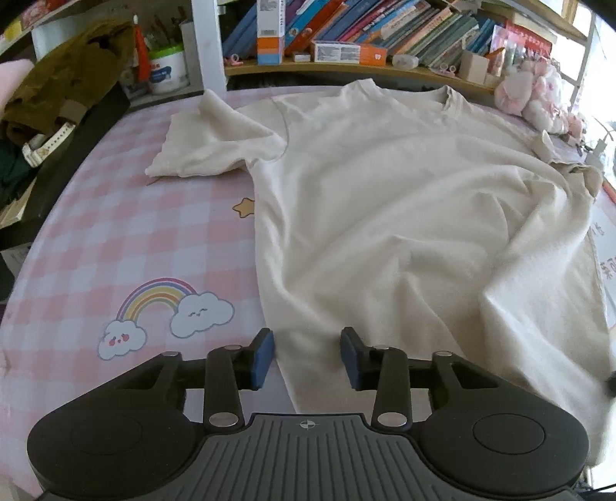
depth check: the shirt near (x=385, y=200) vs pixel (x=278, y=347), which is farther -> I think the shirt near (x=385, y=200).
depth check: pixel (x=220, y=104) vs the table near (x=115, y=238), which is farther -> I think pixel (x=220, y=104).
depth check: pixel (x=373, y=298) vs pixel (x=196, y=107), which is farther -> I think pixel (x=196, y=107).
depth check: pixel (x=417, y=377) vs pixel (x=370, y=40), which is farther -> I think pixel (x=370, y=40).
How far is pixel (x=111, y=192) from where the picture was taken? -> 25.7 cm or so.
